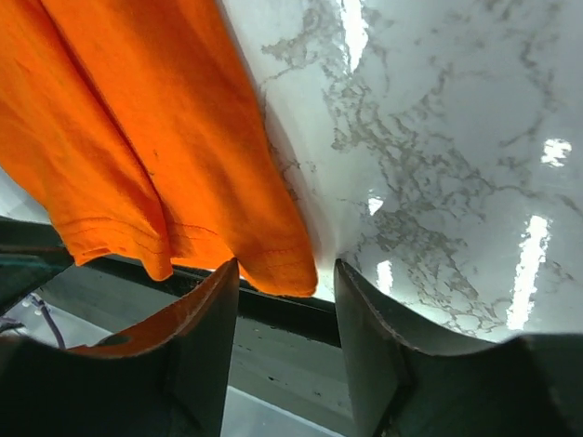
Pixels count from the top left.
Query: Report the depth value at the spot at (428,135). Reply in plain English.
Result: Estimated at 9.7cm.
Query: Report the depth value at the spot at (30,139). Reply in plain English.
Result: Estimated at 19.2cm.
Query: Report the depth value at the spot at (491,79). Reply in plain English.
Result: Estimated at 8.2cm.
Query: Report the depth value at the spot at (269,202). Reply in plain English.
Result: Estimated at 13.1cm.
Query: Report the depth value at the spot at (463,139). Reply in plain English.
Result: Estimated at 9.4cm.
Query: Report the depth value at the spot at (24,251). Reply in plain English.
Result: Estimated at 21.6cm.
